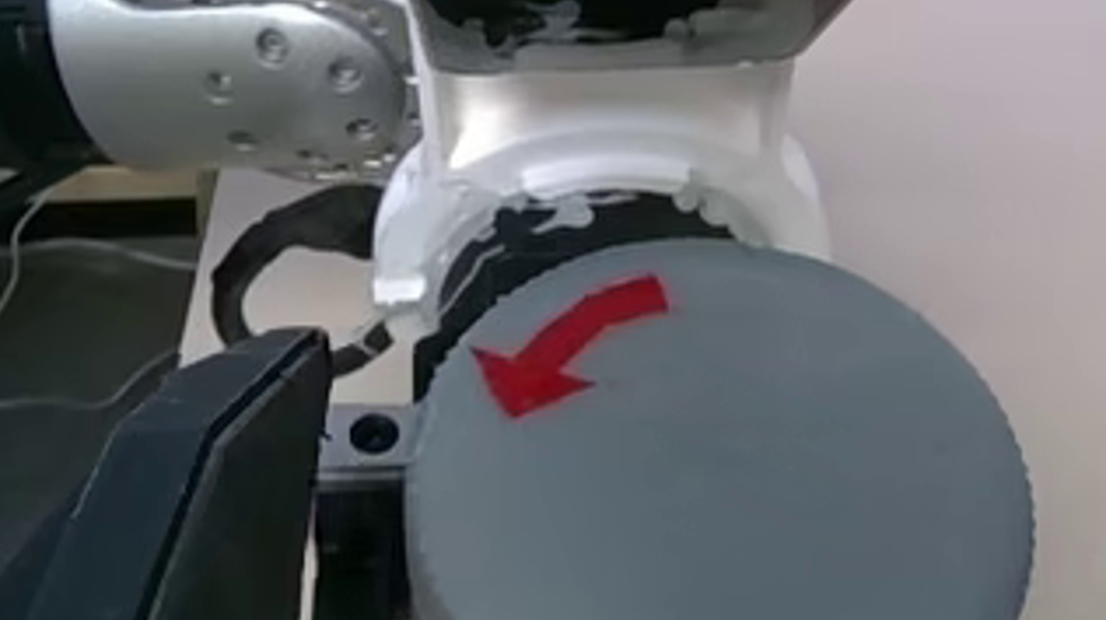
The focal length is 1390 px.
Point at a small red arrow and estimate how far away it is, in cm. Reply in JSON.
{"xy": [530, 376], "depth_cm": 11.5}
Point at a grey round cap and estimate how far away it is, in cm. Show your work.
Pixel: (719, 506)
Edges: (409, 474), (1022, 589)
Size in the image = √((1022 - 409)² + (589 - 474)²) = 624 px
True size ≈ 4.8 cm
Depth = focal length × true size / size in the image = 1390 × 4.8 / 624 = 10.7 cm
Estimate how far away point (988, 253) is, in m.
0.408
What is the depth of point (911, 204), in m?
0.423
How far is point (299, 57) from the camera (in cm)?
22.4
